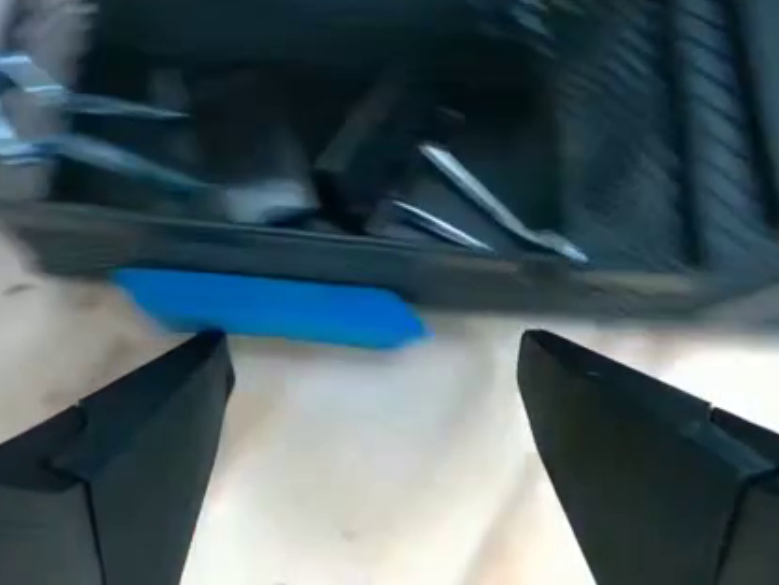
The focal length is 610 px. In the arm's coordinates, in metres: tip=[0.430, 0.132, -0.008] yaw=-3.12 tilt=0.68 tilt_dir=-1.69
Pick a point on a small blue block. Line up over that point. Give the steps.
Small blue block: pixel (243, 305)
Going straight down, the gripper lands at: (376, 361)
Error right in the picture ≈ -0.024 m
Error up in the picture ≈ 0.006 m
Picture right, in the arm's axes = (cos(yaw), sin(yaw)) = (cos(-3.12), sin(-3.12)) = (-1.000, -0.022)
Picture up, in the arm's axes = (-sin(yaw), cos(yaw)) = (0.022, -1.000)
Move = error right · picture right + error up · picture up = -0.024 · (-1.000, -0.022) + 0.006 · (0.022, -1.000) = (0.024, -0.005) m
Target = tip + move = (0.430, 0.132) + (0.024, -0.005) = (0.454, 0.127) m
Length of the move = √(0.024² + (-0.005)²) = 0.025 m
Lined up before moving (within 0.02 m)? 0.025 ≥ 0.02, so no
